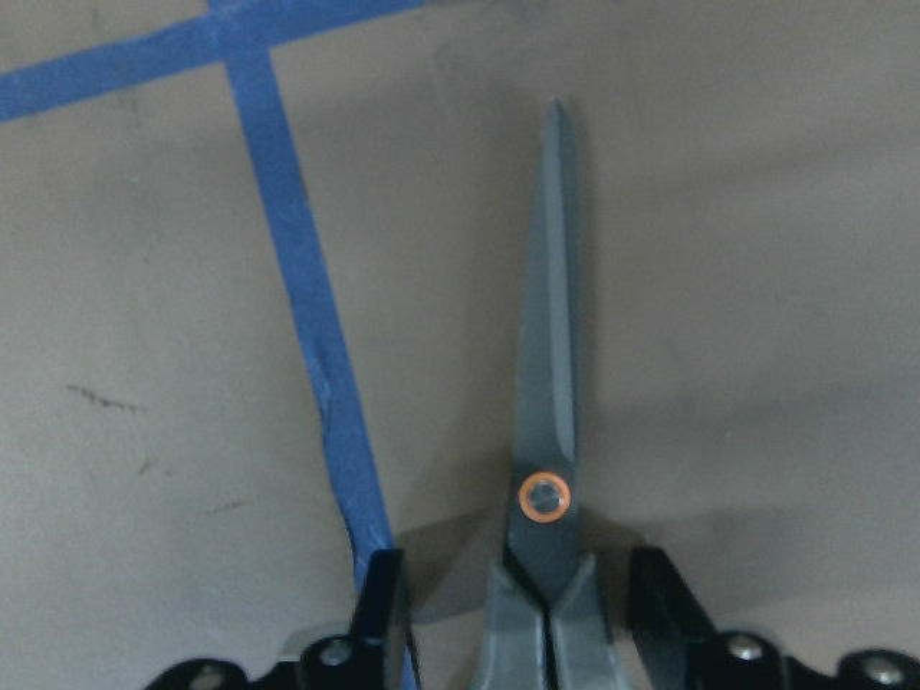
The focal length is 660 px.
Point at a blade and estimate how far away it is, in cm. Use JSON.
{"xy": [541, 549], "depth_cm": 14.4}
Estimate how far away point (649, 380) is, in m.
0.146
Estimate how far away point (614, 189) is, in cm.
14.2
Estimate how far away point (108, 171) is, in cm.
14.7
